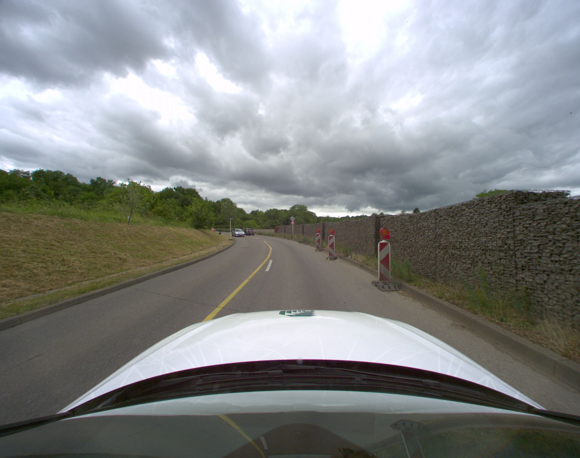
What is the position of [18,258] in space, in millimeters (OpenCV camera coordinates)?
(-7488, 829, 5898)

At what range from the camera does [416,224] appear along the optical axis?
21.9 feet

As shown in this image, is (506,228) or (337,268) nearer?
(506,228)

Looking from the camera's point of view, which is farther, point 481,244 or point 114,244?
point 114,244

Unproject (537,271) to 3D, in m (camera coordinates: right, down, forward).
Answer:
(3.71, 0.65, 3.31)

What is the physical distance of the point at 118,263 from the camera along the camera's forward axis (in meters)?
8.12

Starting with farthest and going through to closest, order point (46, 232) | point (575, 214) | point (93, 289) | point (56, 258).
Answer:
point (46, 232), point (56, 258), point (93, 289), point (575, 214)

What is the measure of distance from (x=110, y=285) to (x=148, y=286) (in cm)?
87

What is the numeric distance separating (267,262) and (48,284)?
6927mm

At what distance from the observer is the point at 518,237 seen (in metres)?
3.60

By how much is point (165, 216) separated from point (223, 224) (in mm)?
61925

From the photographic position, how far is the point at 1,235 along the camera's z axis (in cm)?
643

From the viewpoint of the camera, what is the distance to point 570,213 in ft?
9.64

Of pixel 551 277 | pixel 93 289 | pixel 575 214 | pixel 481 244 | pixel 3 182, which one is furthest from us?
pixel 3 182

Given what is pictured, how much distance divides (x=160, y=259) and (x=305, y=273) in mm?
7197

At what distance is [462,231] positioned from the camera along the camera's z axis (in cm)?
482

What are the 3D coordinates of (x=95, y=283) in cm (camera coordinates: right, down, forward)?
(-549, 152, 600)

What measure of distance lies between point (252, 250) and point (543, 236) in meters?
15.3

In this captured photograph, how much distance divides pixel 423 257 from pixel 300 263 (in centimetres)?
499

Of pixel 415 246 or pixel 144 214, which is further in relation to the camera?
pixel 144 214

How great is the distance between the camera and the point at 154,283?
649cm

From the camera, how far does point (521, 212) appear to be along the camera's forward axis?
3.57 meters

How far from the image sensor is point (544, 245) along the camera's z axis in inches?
127
